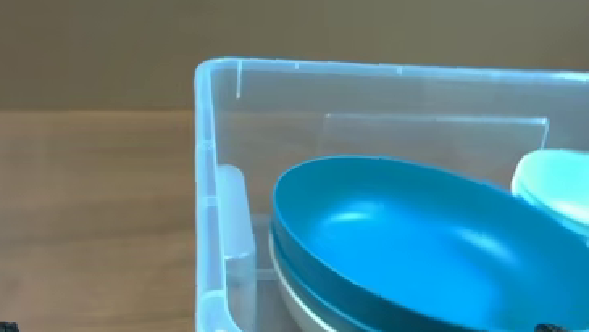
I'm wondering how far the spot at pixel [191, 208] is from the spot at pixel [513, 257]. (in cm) It comes to 25.1 cm.
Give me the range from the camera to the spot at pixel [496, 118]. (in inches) It's about 16.9 in away.
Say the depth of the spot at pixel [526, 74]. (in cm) 41.9 cm or so.
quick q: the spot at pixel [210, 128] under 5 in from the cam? No.
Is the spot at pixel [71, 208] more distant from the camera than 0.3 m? Yes.
